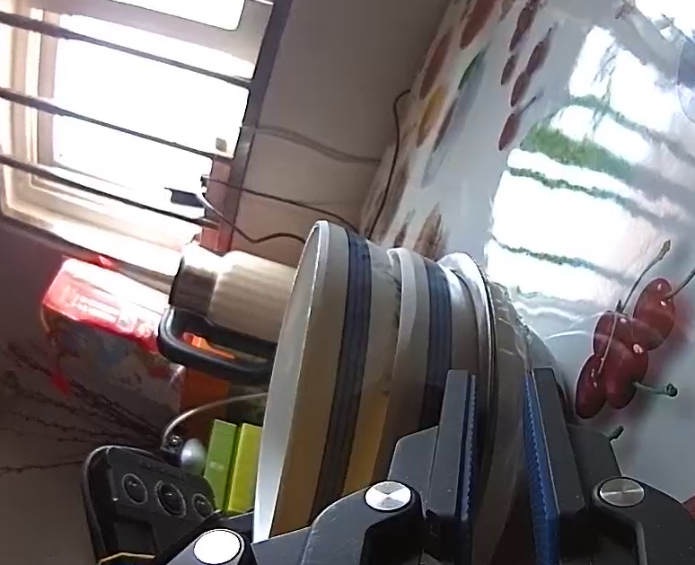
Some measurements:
[request] Depth of the spot at 586,69 from the viewer (millimeters)? Digits only.
[reply] 197
[request] How far apart, point to point, are the spot at 224,110 and the spot at 297,481 (millimeters)? Digits only.
[reply] 809
[request] Depth of the spot at 673,475 from the viewer (millimeters)? Digits only.
[reply] 102
[request] I want the one farther from the camera, the spot at 135,198 or the spot at 659,557.
[reply] spot at 135,198
[request] Okay, the spot at 297,481 versus the spot at 299,163: which one's closer to the camera?
[reply] spot at 297,481
[request] Need depth of the spot at 224,110 from the camera. Report lengths in millimeters. Digits only.
[reply] 844
